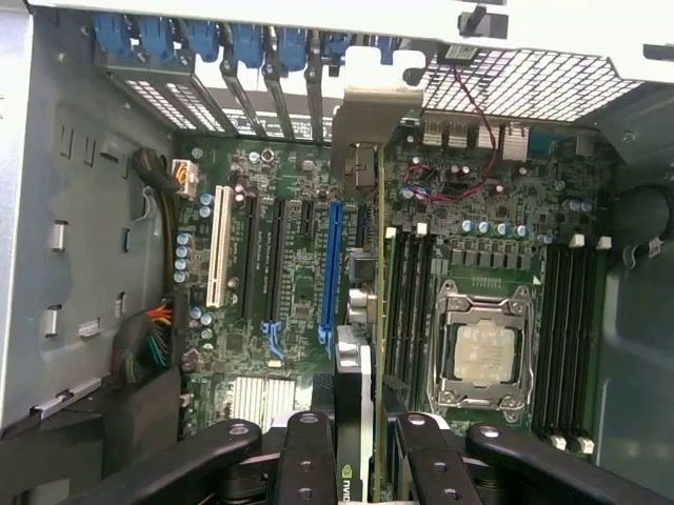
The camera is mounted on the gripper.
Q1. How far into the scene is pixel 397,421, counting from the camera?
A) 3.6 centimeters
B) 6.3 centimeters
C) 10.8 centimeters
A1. C

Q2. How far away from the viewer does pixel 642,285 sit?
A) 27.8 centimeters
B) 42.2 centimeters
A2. A

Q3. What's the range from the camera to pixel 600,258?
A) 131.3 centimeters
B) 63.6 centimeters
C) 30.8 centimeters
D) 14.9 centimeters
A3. C

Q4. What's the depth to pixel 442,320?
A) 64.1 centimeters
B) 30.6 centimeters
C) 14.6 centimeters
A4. B

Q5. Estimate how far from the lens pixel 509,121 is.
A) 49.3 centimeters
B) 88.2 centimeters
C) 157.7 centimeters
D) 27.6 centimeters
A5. D

